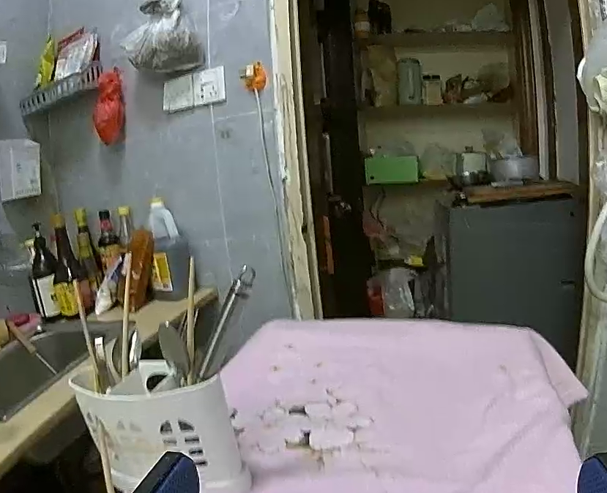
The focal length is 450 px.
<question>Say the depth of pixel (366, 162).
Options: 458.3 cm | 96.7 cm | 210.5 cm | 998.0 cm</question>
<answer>210.5 cm</answer>
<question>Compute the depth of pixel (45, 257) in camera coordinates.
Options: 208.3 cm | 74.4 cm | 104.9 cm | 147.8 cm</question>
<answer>104.9 cm</answer>
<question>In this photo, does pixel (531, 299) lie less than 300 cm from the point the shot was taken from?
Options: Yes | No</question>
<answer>Yes</answer>
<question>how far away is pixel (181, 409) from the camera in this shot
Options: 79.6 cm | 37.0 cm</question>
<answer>37.0 cm</answer>
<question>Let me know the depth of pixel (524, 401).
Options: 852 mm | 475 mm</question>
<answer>475 mm</answer>
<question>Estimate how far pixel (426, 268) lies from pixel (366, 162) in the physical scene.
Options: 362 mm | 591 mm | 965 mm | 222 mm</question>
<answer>591 mm</answer>
